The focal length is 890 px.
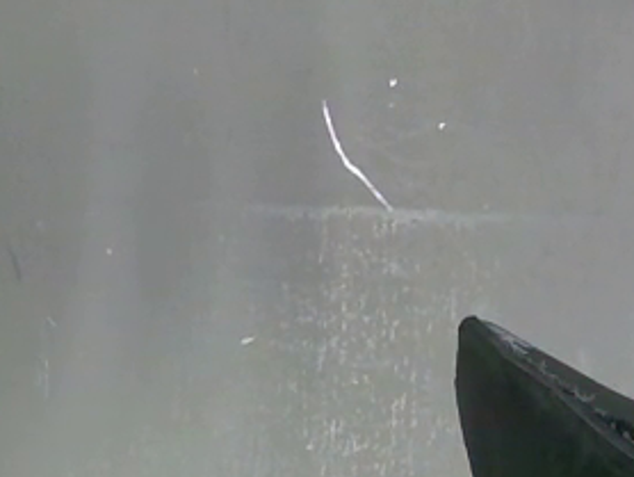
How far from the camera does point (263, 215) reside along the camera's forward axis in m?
0.277

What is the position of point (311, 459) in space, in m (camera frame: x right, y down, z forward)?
(-0.003, 0.071, 0.287)

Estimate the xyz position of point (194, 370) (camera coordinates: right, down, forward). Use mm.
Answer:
(-38, 41, 274)

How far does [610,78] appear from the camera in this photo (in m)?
0.310

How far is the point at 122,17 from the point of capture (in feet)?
0.852

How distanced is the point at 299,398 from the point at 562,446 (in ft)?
0.589

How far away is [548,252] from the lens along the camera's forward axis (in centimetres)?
30.8

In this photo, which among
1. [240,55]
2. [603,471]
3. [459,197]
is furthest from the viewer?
[459,197]

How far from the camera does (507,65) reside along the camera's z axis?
11.76 inches

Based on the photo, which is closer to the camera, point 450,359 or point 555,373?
point 555,373

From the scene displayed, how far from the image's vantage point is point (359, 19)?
282mm

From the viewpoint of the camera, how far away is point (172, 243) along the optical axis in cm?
26.9

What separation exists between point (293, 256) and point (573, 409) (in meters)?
0.178

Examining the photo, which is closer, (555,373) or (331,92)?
(555,373)

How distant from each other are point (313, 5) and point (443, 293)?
10.1 centimetres

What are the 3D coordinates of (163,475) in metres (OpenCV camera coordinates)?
(-0.048, 0.074, 0.273)

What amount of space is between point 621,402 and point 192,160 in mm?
179

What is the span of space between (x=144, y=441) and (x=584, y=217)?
0.162 meters

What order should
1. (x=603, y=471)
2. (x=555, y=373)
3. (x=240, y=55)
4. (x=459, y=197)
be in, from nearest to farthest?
(x=603, y=471) → (x=555, y=373) → (x=240, y=55) → (x=459, y=197)

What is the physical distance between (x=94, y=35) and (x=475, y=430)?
171mm

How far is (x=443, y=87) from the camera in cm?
29.2

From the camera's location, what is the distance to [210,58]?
0.269 m
